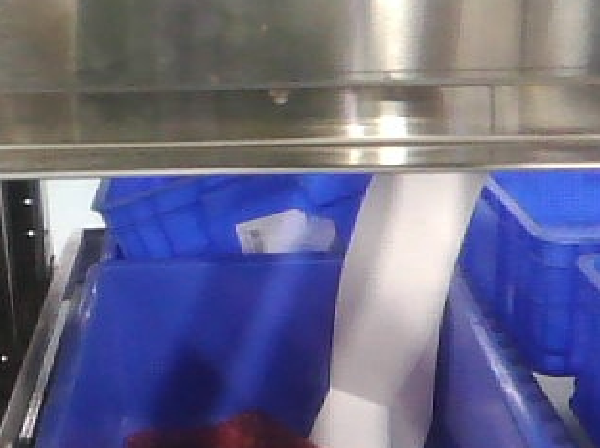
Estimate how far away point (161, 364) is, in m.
0.944
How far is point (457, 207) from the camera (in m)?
0.882
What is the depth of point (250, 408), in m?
0.948
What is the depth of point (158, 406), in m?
0.957
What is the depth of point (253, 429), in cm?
94.4
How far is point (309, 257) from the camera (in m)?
0.971
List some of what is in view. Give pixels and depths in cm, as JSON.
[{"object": "black perforated rack post", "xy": [8, 221], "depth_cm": 124.5}, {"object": "white paper strip", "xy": [401, 247], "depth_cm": 89.3}]
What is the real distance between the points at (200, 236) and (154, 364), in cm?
13.6
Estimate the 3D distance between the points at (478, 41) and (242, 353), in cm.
68.1
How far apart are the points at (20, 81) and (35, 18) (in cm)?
2.2
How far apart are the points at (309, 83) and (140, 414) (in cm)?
72.2
